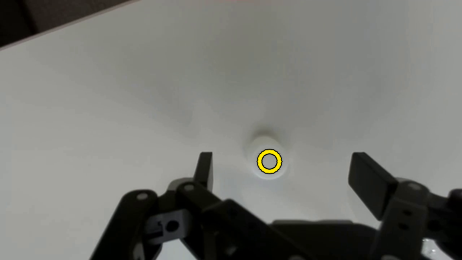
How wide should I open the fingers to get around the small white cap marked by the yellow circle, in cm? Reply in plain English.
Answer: I'd say 2.7 cm.
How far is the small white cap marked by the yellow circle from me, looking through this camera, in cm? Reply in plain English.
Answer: Approximately 17.7 cm.
